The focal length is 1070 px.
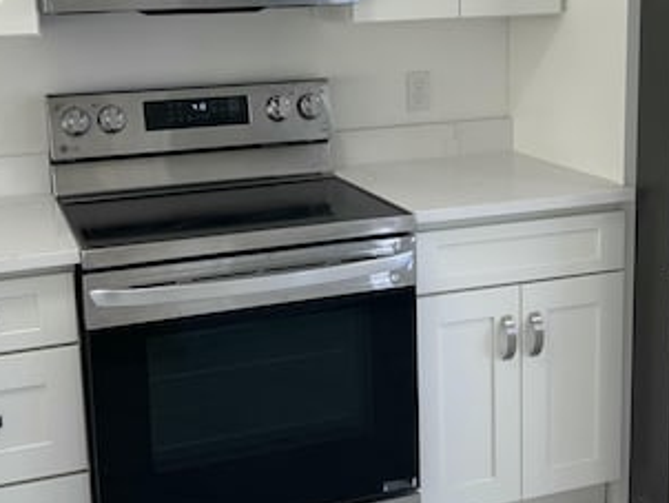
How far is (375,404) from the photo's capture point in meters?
2.40

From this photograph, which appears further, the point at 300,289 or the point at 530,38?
the point at 530,38

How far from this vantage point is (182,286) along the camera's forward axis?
2153mm

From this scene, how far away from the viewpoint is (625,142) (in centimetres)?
253

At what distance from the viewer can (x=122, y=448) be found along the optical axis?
2199 millimetres

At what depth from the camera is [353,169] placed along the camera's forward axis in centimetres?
287

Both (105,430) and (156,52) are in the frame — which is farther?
(156,52)

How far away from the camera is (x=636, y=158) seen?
2548 millimetres

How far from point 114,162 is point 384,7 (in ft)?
2.49

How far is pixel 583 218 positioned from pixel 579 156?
0.25 meters

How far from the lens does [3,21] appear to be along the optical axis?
2270 millimetres

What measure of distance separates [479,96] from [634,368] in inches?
34.4

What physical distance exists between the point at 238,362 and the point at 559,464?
92cm

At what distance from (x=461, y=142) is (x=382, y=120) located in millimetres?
255

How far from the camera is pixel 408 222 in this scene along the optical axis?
2311 mm

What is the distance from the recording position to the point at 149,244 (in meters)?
2.13

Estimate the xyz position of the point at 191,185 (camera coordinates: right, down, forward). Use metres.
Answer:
(-0.36, -0.17, 2.66)

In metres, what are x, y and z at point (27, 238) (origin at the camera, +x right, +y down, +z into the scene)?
(-0.63, -0.03, 2.20)

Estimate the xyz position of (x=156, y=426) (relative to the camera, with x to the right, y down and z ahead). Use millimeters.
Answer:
(-364, 354, 2218)

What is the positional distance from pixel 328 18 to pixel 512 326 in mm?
915

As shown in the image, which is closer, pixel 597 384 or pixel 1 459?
pixel 1 459
